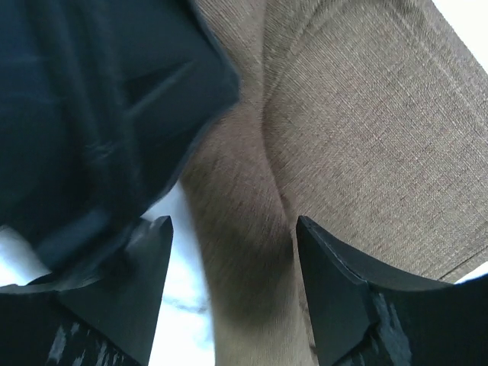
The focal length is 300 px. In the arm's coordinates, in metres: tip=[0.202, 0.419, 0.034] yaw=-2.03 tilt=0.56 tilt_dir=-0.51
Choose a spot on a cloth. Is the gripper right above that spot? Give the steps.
Cloth: at (356, 131)
Going straight down, the gripper lands at: (233, 224)
Gap right in the image: about 0.063 m
Gap up in the image: about 0.044 m
Image right, in the arm's axes = (cos(yaw), sin(yaw)) = (cos(-2.03), sin(-2.03)) = (-0.443, -0.896)
Image up, in the arm's axes = (-sin(yaw), cos(yaw)) = (0.896, -0.443)
Move = gap right * image right + gap up * image up = 0.063 * (-0.443, -0.896) + 0.044 * (0.896, -0.443) = (0.012, -0.076) m
New position = tip + move = (0.202, 0.419) + (0.012, -0.076) = (0.214, 0.343) m
Length of the move = sqrt(0.012^2 + (-0.076)^2) = 0.077 m
Lined up (within 0.02 m)? 0.077 >= 0.02, so no
